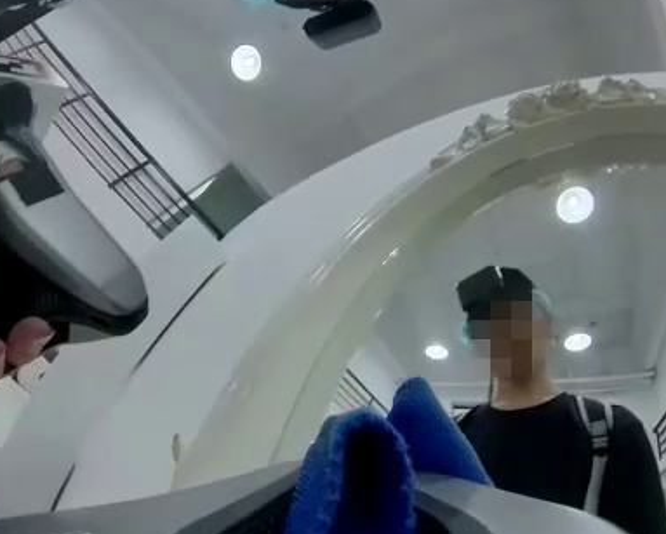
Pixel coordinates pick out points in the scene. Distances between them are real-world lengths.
the point at (235, 126) / the point at (331, 291) distance - 494.7 centimetres
the point at (371, 87) depth (from camera) - 345.4 centimetres
the point at (331, 291) camera distance - 21.5 centimetres
the point at (379, 275) vs the point at (296, 423) nearer camera - the point at (296, 423)
